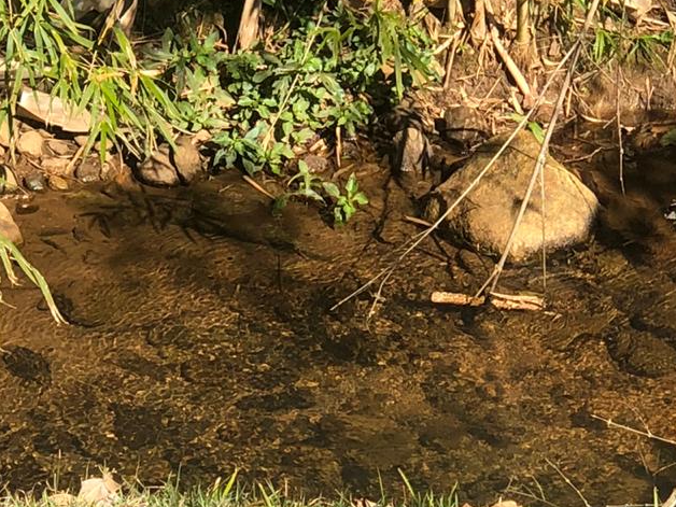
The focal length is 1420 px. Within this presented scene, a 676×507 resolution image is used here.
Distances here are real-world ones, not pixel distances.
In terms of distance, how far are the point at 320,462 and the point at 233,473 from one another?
31cm

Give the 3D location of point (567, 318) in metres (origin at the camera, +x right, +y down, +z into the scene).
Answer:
(0.92, 0.26, 5.73)

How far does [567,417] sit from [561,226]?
139 cm

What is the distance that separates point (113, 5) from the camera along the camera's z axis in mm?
6779

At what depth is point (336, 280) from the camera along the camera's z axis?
5978 mm

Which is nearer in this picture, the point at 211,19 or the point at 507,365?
the point at 507,365

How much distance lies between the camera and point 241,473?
185 inches

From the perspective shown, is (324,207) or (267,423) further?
(324,207)

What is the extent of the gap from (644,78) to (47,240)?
129 inches

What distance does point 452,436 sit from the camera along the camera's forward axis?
4931mm

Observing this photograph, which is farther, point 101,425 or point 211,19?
point 211,19

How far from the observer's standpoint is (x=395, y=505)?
13.5 feet

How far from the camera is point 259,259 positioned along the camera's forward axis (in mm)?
6108

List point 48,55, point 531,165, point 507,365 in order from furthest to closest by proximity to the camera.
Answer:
point 531,165, point 507,365, point 48,55

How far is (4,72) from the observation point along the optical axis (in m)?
6.46

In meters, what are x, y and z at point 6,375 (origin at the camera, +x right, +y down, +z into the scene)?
(-1.22, 0.45, 5.19)

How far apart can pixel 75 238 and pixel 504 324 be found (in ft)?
6.32

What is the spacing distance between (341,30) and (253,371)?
225 centimetres

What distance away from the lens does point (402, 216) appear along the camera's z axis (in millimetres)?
6493

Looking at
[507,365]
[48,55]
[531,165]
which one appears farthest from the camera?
[531,165]

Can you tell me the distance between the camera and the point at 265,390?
17.1 feet

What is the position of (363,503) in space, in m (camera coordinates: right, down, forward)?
(0.07, 0.71, 4.06)

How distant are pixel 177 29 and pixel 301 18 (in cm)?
63
